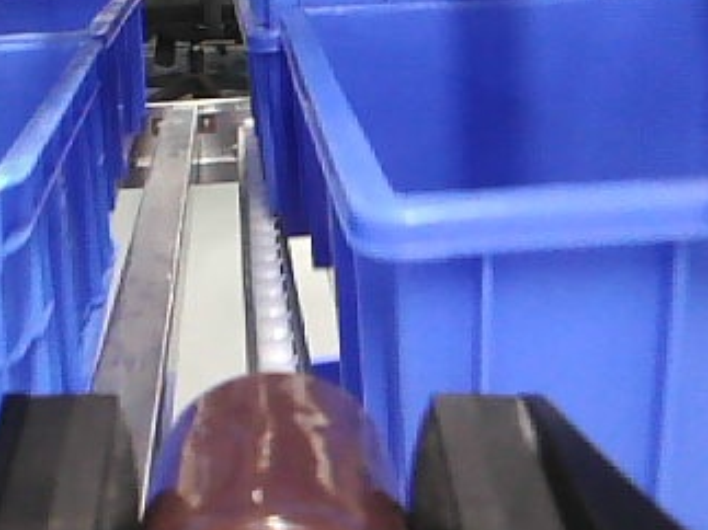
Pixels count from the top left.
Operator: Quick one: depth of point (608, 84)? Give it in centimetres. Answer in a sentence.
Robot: Seen from the camera, point (608, 84) lies at a depth of 78.8 cm.
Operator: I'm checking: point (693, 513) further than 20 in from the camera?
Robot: Nope
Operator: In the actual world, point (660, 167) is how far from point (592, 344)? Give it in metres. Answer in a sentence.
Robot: The real-world distance between point (660, 167) and point (592, 344) is approximately 0.452 m.
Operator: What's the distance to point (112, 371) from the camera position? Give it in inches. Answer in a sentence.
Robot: Point (112, 371) sits 24.8 in from the camera.
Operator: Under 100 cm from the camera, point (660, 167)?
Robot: Yep
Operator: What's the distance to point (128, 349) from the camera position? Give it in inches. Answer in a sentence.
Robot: Seen from the camera, point (128, 349) lies at a depth of 26.4 in.
